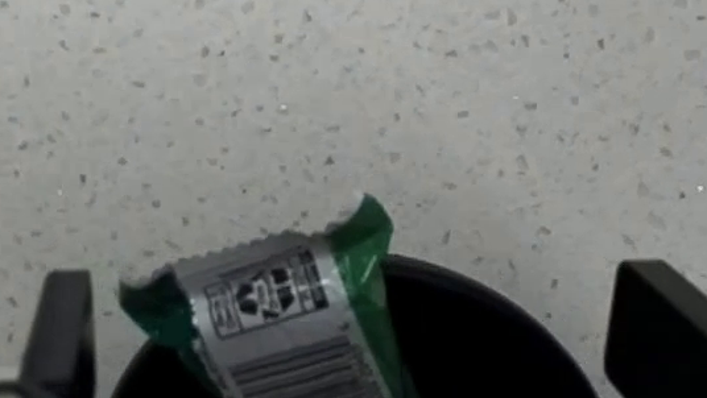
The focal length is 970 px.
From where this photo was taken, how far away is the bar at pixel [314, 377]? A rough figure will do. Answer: 193 millimeters
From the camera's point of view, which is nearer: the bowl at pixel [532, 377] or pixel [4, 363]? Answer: The bowl at pixel [532, 377]
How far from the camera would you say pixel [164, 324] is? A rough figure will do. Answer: 183 millimeters
